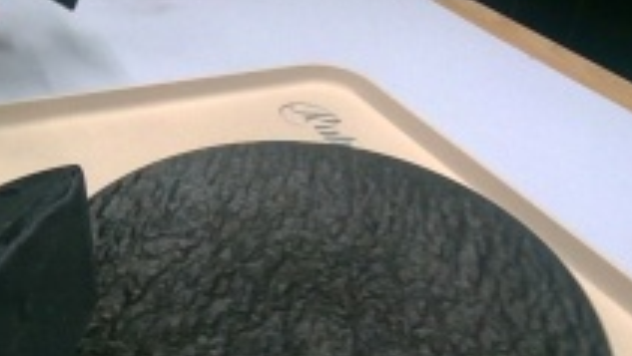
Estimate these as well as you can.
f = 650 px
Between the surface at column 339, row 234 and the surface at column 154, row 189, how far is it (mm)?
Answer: 82 millimeters
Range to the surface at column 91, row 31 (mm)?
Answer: 464 millimeters
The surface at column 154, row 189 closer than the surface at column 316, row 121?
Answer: yes
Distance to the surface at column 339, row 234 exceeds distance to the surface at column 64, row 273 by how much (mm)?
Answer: 201 millimeters
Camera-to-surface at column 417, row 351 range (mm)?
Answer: 233 millimeters
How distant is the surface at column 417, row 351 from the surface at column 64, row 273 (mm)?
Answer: 175 millimeters
